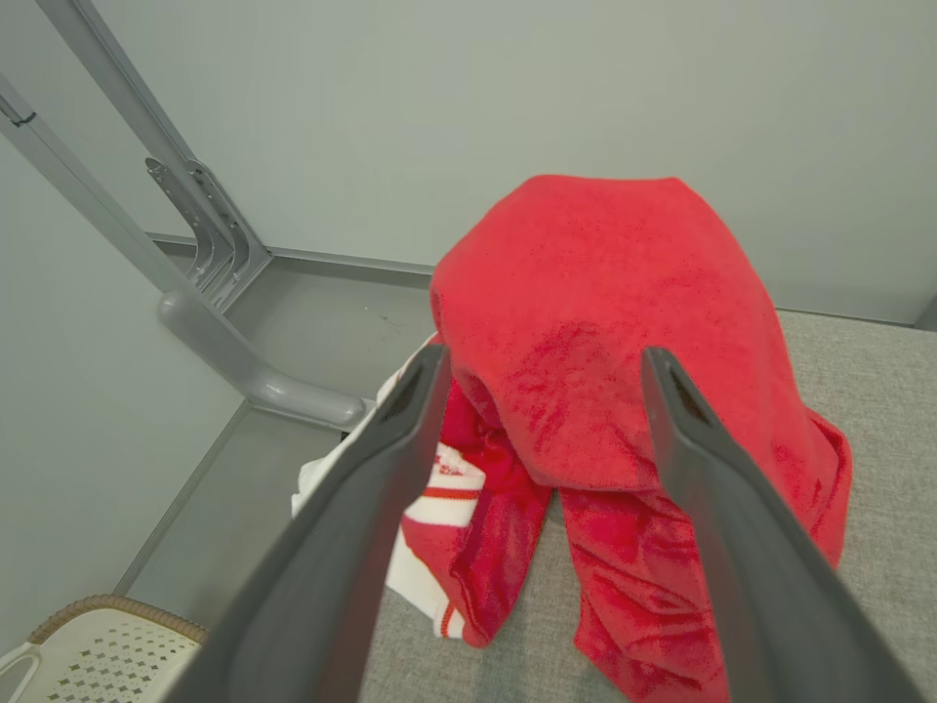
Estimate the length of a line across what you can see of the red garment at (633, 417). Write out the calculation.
Real size ≈ 17.0 cm
Opposite edges: (597, 667), (669, 178)
Size in the image = sqrt((669 - 597)^2 + (667 - 178)^2) = 494 px
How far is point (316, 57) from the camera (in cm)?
50.0
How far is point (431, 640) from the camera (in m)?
0.175
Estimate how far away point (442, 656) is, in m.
0.171
